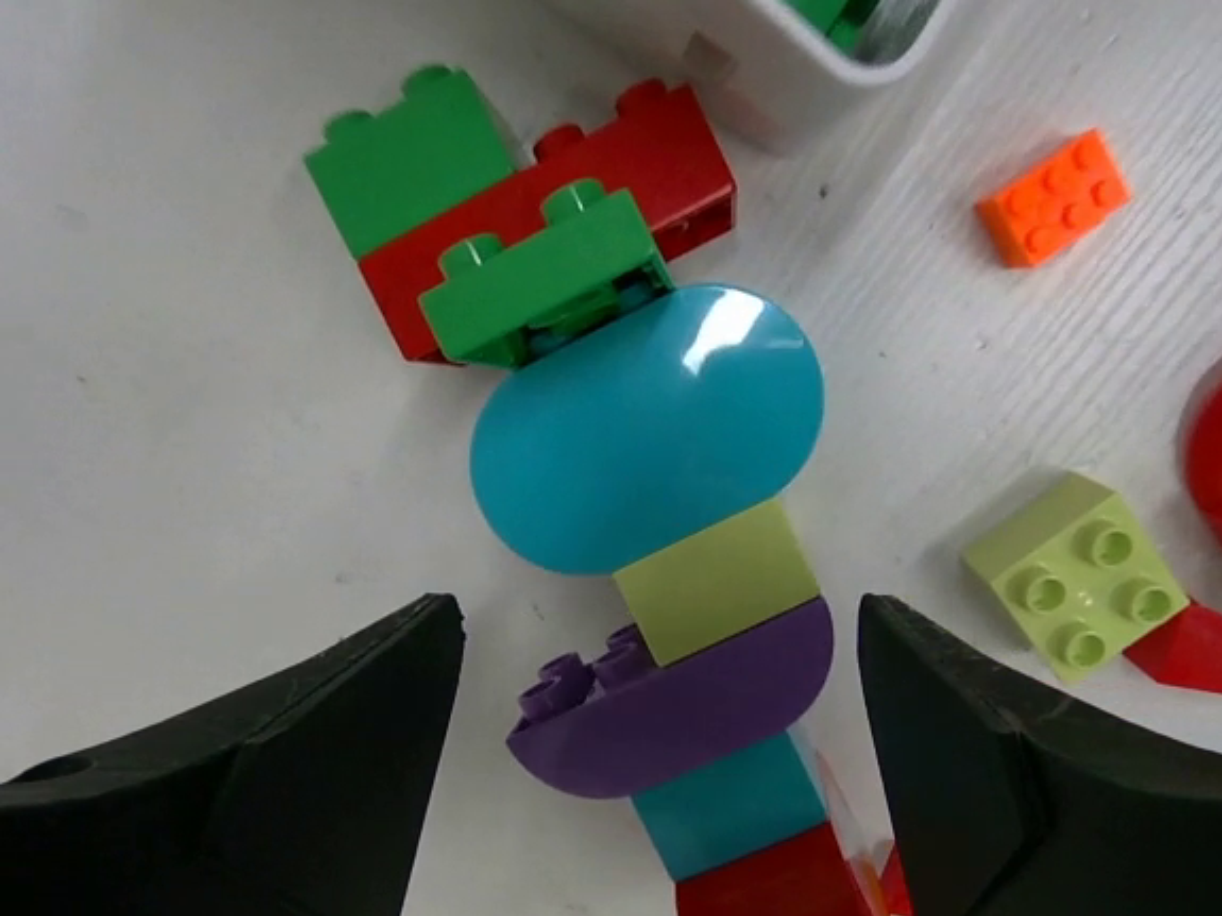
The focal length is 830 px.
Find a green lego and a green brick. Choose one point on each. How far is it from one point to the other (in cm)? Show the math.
Green lego: at (1074, 568), depth ≈ 17.2 cm
Green brick: at (513, 302), depth ≈ 11.0 cm
Difference in the image plane ≈ 11.1 cm
Depth difference = 17.2 − 11.0 = 6.2 cm
Total distance = √(difference in the image plane² + depth difference²) = √(11.1² + 6.2²) = 12.7 cm
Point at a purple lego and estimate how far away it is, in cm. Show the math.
Pixel: (611, 727)
Edge pixels: (518, 759), (831, 625)
Size in the image = √((831 − 518)² + (759 − 625)²) = 340 px
Actual size ≈ 6.1 cm
Depth = focal length × actual size ÷ size in the image = 830 × 6.1 ÷ 340 = 14.9 cm
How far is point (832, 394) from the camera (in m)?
0.181
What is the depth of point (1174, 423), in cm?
18.3
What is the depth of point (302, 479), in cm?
18.5
